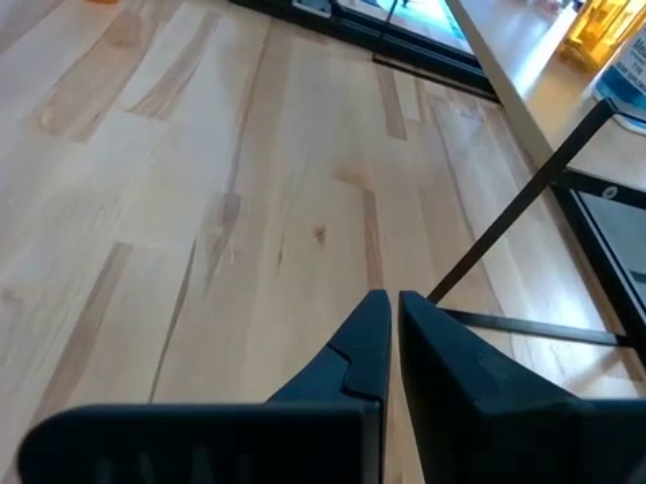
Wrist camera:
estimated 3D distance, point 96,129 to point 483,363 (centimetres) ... 34.0
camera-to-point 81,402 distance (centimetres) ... 21.1
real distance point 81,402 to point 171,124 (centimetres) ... 22.6
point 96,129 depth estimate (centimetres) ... 33.2
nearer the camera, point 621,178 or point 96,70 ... point 621,178
